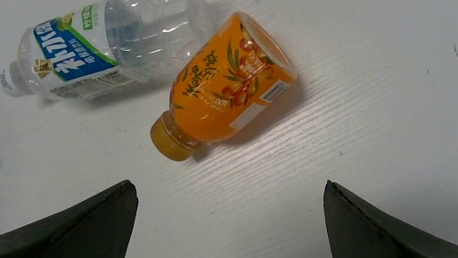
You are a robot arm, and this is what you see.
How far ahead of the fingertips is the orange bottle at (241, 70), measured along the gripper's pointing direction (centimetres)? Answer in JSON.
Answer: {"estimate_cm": 10.3}
